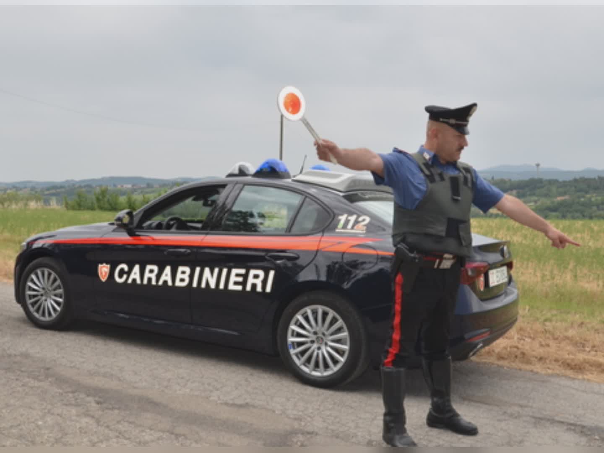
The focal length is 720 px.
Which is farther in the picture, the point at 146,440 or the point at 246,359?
the point at 246,359

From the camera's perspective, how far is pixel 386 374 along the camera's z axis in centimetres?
410

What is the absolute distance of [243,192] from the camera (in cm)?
595

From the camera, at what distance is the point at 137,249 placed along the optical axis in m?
6.25

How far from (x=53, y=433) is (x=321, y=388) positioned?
1917 millimetres

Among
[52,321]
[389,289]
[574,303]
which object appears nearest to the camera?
[389,289]

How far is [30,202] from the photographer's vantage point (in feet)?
180

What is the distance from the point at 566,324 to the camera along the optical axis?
24.7ft

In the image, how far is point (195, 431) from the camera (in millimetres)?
4188

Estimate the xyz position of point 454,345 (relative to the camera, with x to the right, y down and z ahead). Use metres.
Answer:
(1.01, 0.79, 4.79)

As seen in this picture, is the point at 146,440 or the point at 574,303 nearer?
the point at 146,440

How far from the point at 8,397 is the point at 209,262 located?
1.80 metres

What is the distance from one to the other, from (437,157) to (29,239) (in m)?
4.75

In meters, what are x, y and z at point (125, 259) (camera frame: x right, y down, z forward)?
(-1.56, 0.29, 6.31)

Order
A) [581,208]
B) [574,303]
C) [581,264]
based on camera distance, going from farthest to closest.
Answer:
[581,208] > [581,264] > [574,303]

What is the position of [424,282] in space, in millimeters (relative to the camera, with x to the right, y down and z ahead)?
(693, 318, 4076)

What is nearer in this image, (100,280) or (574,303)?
(100,280)

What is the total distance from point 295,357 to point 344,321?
0.53 metres

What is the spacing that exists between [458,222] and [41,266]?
4413 mm

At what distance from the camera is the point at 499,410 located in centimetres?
483

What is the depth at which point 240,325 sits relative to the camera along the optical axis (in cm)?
559

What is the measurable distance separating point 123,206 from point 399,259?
176ft

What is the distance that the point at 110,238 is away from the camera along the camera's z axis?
6476mm
